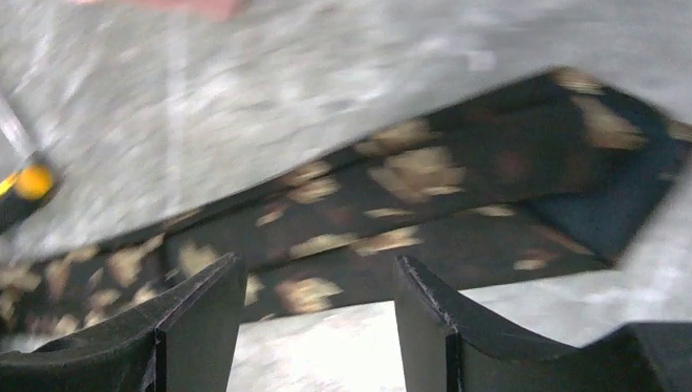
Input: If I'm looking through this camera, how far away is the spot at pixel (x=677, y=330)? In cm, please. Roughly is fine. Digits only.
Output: 3
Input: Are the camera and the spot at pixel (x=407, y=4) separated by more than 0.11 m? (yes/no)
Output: Yes
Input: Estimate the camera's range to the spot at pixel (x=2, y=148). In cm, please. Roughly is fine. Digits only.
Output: 30
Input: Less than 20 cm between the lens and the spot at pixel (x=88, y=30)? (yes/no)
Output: No
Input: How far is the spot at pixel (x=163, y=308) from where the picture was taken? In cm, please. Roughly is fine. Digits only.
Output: 9
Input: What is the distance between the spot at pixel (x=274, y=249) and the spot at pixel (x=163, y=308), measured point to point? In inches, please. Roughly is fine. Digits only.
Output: 5
